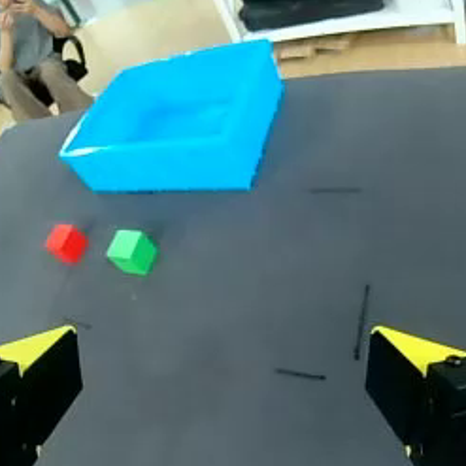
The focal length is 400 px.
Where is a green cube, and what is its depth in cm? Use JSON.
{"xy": [131, 251], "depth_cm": 35.1}
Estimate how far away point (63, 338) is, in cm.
10.0
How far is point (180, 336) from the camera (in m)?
0.309
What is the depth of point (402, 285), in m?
0.266
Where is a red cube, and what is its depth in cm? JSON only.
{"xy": [66, 242], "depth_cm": 40.5}
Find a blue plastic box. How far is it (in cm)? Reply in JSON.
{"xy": [180, 123], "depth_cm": 50.5}
